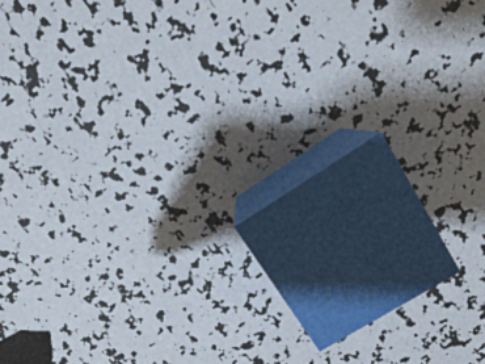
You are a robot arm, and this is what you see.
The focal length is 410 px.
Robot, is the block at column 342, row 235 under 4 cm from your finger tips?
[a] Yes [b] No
a
